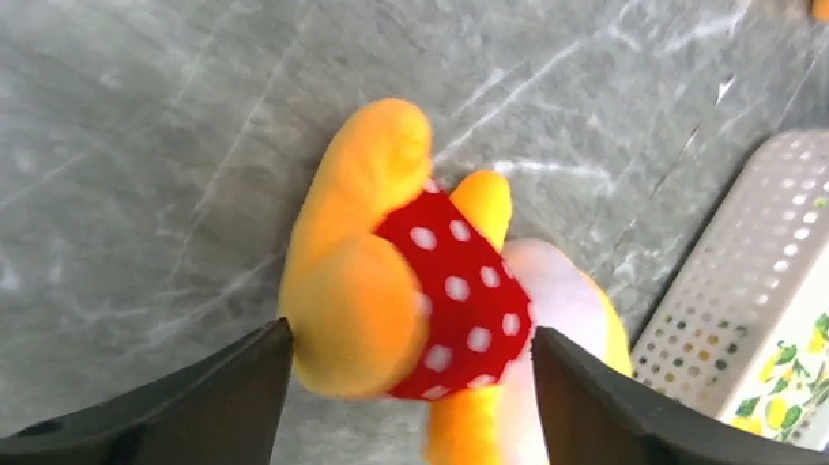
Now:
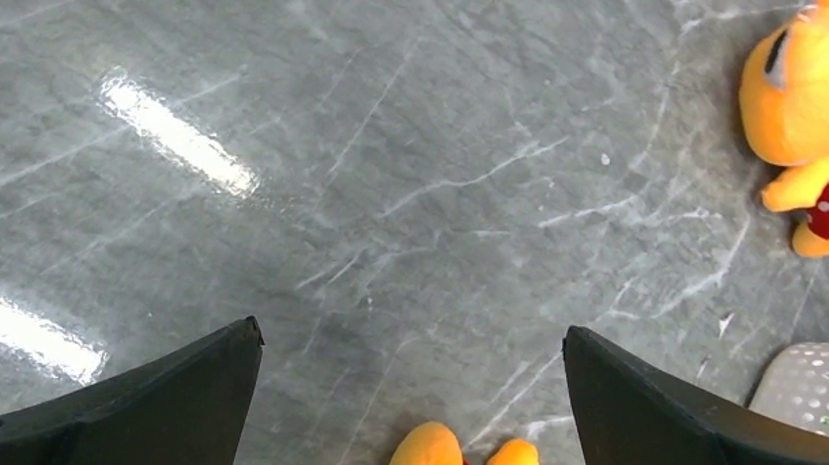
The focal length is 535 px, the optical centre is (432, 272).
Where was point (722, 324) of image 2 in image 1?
[721, 88]
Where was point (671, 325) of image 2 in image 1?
[672, 72]
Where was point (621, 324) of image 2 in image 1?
[620, 52]
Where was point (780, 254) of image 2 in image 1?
[796, 16]
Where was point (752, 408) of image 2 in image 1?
[729, 198]
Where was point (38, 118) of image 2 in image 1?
out of view
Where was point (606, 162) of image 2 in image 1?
out of view
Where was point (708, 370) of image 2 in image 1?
[696, 144]
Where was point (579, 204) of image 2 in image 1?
out of view
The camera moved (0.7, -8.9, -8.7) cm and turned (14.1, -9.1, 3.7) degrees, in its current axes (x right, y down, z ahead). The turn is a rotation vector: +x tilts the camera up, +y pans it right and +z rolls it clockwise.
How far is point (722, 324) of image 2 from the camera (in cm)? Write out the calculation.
Match in image 1: (721, 88)
Lens distortion: small
Without the rotation = (721, 88) rotated by (-14.1, 9.1, -3.7) degrees = (811, 194)
Parallax in y = 194 - 324 = -130 px
Pixels from centre = 194 - 272 = -78 px
Depth = (focal length * move down - pixels from centre * move ahead) / parallax = (535 * (-8.9) - (-78) * (-8.7)) / (-130) = (-4761.5 - 678.6) / (-130) = -5440.1 / (-130) = 41.8 cm
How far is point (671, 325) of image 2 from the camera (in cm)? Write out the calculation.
Match in image 1: (672, 72)
Lens distortion: small
Without the rotation = (672, 72) rotated by (-14.1, 9.1, -3.7) degrees = (753, 184)
Parallax in y = 184 - 325 = -141 px
Pixels from centre = 184 - 272 = -88 px
Depth = (focal length * move down - pixels from centre * move ahead) / parallax = (535 * (-8.9) - (-88) * (-8.7)) / (-141) = (-4761.5 - 765.6) / (-141) = -5527.1 / (-141) = 39.2 cm
